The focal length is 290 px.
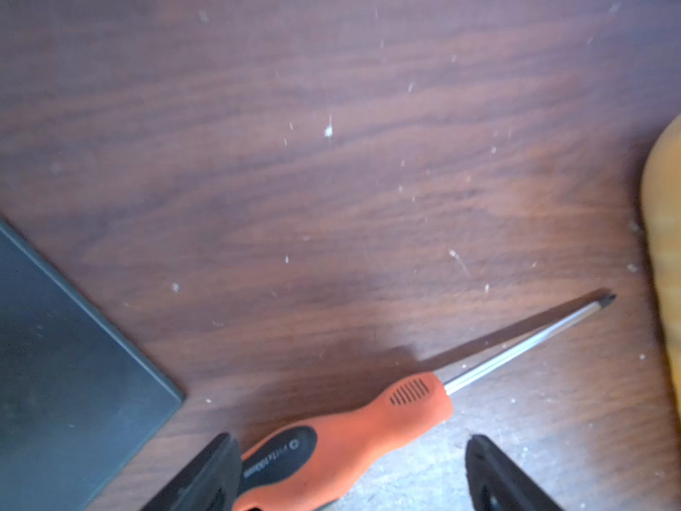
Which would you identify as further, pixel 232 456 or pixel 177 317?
pixel 177 317

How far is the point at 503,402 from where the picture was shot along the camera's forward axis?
13.0 centimetres

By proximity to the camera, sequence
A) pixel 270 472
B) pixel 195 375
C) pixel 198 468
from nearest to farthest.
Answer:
pixel 198 468 < pixel 270 472 < pixel 195 375

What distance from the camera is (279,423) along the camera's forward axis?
12.1cm

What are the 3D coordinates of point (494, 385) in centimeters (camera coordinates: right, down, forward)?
(7.3, 5.7, 13.0)

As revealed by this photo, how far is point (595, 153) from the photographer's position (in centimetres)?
13.9

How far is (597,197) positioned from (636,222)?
0.079 feet

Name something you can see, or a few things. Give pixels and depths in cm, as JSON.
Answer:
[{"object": "orange screwdriver", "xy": [381, 411], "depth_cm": 11.1}]

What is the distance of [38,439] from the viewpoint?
0.362 feet

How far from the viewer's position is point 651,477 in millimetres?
133

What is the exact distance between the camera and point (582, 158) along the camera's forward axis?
5.45 inches

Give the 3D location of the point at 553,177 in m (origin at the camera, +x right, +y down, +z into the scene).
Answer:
(0.102, -0.034, 0.137)

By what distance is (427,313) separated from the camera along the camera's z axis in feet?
0.423

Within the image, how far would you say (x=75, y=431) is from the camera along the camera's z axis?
0.367ft

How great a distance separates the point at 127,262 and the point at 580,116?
21.4cm

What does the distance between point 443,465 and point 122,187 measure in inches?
7.04

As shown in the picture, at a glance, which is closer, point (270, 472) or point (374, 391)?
point (270, 472)

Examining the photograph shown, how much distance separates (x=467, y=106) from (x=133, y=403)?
0.187 m
